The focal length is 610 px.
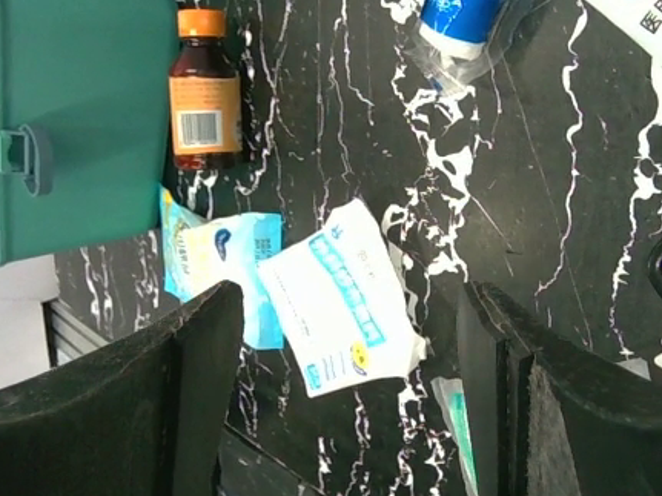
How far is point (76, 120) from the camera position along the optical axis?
42.8cm

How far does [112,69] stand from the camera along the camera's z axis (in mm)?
424

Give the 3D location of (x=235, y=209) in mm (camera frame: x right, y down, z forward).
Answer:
(-67, -28, 439)

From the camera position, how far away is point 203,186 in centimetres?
46.7

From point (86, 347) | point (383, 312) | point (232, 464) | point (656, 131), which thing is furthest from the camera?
point (86, 347)

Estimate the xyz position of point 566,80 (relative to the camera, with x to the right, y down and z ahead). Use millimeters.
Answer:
(95, -68, 234)

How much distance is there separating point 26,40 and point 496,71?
289mm

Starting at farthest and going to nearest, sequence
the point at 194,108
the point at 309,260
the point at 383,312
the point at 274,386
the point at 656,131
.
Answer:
the point at 274,386, the point at 194,108, the point at 309,260, the point at 383,312, the point at 656,131

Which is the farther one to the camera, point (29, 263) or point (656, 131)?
point (29, 263)

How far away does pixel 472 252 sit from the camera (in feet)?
0.942

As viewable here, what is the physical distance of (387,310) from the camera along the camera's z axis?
12.31 inches

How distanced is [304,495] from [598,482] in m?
0.419

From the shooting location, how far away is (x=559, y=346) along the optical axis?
0.313 ft

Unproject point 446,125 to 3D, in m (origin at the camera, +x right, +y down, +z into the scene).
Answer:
(0.055, -0.059, 0.283)

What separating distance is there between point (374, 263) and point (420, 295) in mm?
30

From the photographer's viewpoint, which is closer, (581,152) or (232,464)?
(581,152)

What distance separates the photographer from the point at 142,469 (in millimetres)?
86

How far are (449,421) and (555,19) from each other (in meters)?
0.205

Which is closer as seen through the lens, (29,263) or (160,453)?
(160,453)

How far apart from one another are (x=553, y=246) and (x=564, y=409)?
7.74 inches

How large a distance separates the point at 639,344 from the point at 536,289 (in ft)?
0.159

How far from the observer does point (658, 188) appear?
8.46 inches

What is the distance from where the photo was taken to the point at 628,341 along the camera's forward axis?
23.6cm
